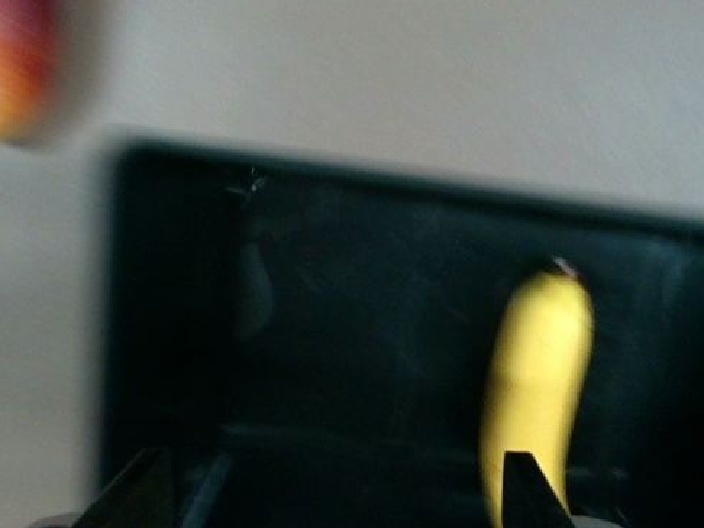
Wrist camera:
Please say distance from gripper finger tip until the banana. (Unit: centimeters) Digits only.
13.4
